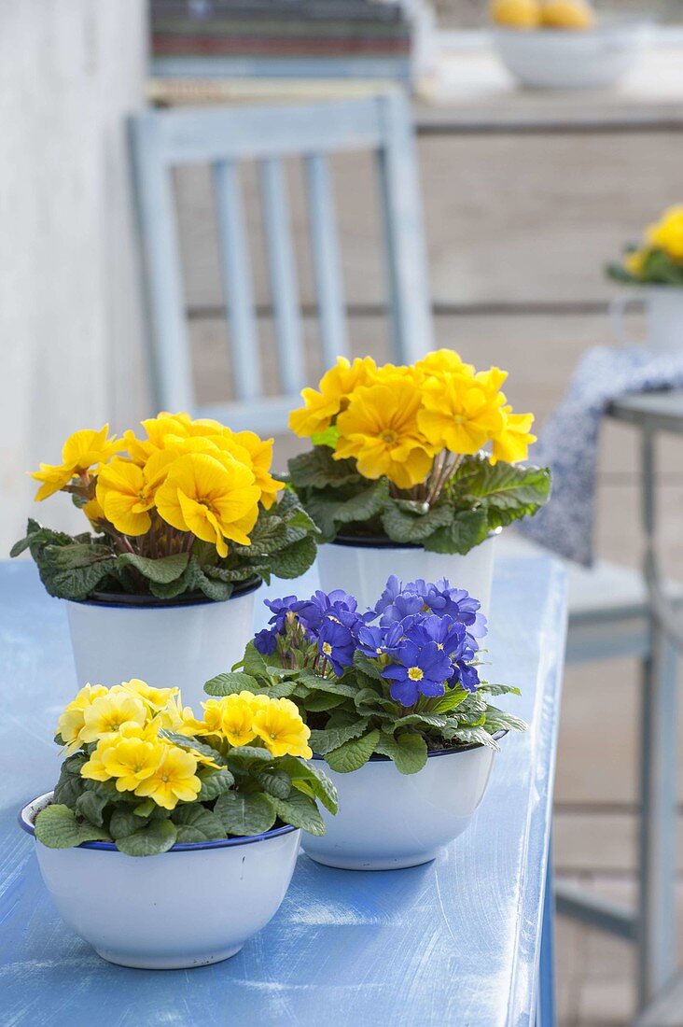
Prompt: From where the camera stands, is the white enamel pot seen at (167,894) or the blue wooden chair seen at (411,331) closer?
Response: The closer one is the white enamel pot.

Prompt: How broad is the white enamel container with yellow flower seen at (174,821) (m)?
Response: Maybe 0.156 m.

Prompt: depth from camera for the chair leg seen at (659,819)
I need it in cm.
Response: It's 240.2 cm away.

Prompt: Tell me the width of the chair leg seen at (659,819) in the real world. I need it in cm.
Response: Somewhere near 3.8 cm.

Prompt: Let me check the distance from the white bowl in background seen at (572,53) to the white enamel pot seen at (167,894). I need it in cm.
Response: That's roughly 173.0 cm.

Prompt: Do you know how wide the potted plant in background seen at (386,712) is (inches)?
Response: Approximately 6.4 in.

